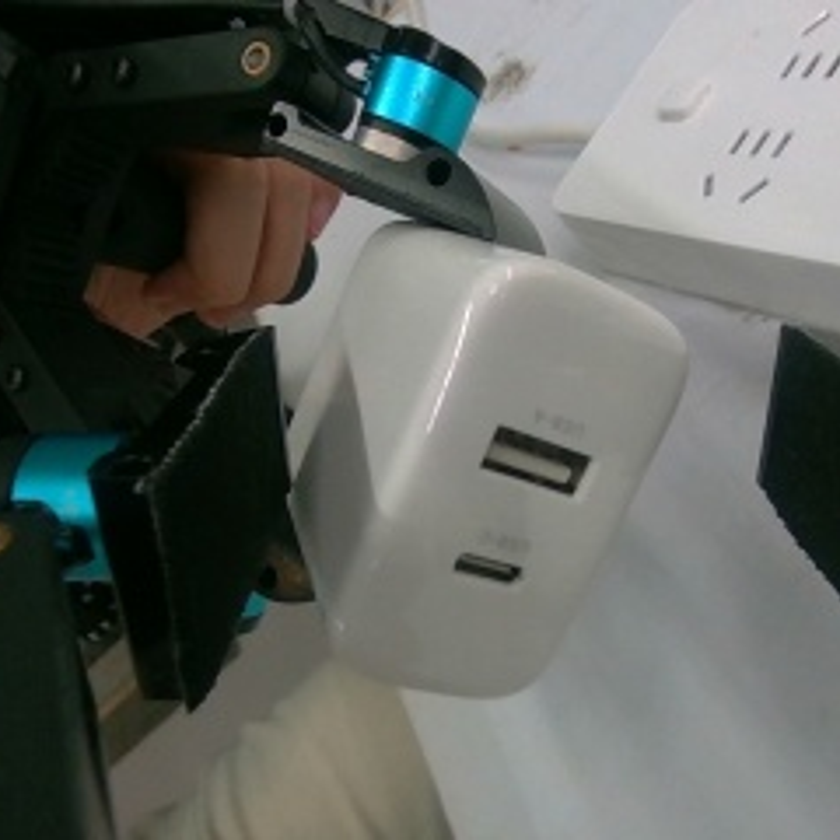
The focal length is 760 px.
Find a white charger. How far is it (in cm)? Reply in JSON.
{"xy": [495, 393], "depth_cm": 10.2}
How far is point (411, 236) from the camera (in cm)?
12.2
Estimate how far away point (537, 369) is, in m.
0.102
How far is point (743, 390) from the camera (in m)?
0.196
